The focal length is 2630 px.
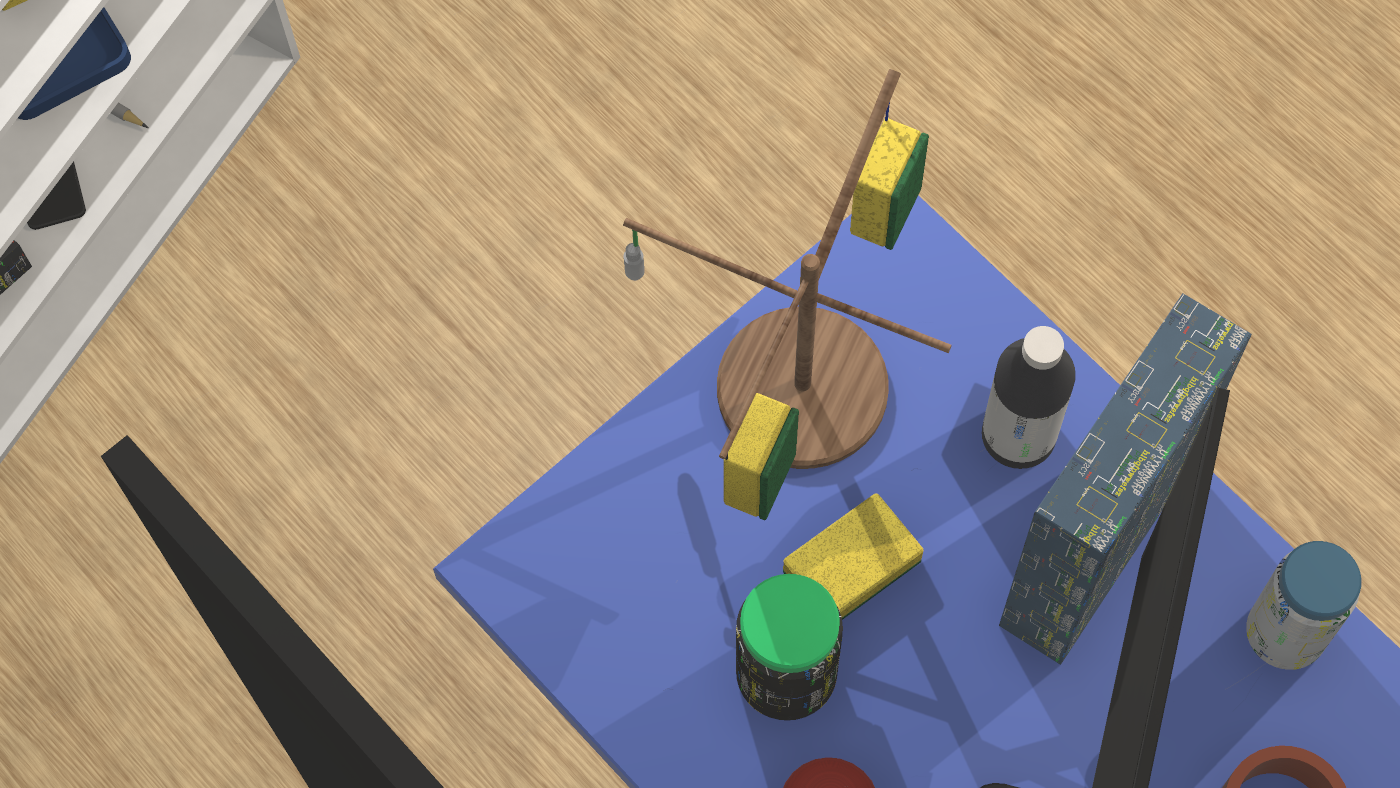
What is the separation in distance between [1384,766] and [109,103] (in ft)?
5.250

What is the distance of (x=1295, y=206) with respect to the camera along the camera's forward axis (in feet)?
10.573

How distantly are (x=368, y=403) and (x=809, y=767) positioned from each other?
4.219ft

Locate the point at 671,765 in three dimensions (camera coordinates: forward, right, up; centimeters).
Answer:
(203.7, -2.2, -28.7)

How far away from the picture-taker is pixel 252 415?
3.135 metres

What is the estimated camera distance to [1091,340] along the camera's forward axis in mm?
3159

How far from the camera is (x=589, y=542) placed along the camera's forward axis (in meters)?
2.107

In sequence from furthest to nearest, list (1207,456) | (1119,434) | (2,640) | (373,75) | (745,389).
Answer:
(373,75) → (2,640) → (745,389) → (1119,434) → (1207,456)

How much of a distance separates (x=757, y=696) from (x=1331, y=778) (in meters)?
0.435

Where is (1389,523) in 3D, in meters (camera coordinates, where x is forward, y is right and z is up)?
(3.067, 0.803, -0.151)

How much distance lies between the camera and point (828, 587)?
2060 millimetres

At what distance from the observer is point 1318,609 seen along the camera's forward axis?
1.933m

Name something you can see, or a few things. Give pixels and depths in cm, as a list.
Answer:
- box [1119, 478]: 183.6 cm

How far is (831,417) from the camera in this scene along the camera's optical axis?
6.986 feet

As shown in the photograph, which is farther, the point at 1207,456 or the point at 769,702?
the point at 769,702

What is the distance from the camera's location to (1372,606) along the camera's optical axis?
303.0 cm

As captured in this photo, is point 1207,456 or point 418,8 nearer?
point 1207,456

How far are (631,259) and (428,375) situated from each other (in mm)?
1150
